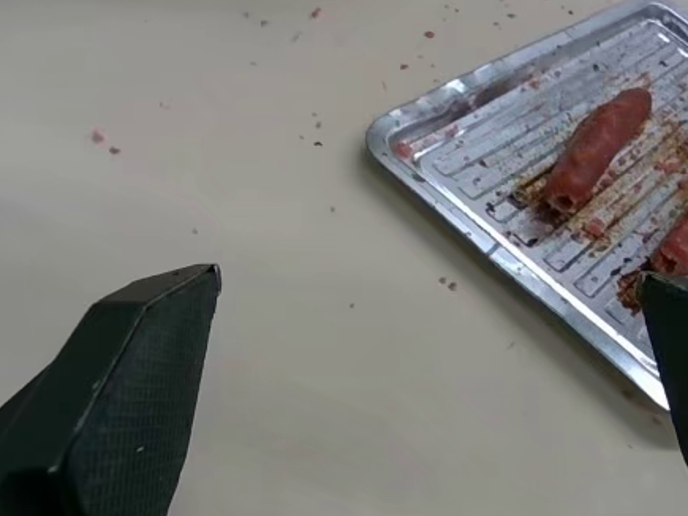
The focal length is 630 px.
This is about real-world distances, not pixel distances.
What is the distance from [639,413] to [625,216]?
0.291ft

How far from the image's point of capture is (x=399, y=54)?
271 millimetres

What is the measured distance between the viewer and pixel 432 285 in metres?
0.20

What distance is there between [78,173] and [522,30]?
8.75 inches

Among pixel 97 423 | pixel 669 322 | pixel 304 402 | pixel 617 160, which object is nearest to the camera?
pixel 97 423

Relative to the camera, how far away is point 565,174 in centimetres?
23.3

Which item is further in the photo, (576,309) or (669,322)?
(576,309)

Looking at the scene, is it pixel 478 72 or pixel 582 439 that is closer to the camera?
pixel 582 439

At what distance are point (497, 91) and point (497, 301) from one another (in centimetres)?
11.0

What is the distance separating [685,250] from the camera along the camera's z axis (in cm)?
21.8

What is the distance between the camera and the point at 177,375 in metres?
0.09

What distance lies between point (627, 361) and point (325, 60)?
6.44 inches

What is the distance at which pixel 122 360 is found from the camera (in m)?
0.07

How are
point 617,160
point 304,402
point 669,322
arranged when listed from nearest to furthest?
point 669,322
point 304,402
point 617,160

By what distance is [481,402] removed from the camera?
17.5cm

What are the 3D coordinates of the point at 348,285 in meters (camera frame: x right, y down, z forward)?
(0.001, 0.008, 0.191)

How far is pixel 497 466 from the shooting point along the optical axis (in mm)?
164

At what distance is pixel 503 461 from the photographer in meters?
0.17

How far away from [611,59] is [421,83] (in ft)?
0.38

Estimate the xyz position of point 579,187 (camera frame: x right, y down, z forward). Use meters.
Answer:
(0.089, -0.027, 0.231)

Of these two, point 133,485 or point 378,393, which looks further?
point 378,393

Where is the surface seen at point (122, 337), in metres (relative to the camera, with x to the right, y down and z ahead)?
(-0.024, 0.009, 0.071)

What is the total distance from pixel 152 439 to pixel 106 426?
0.01 metres
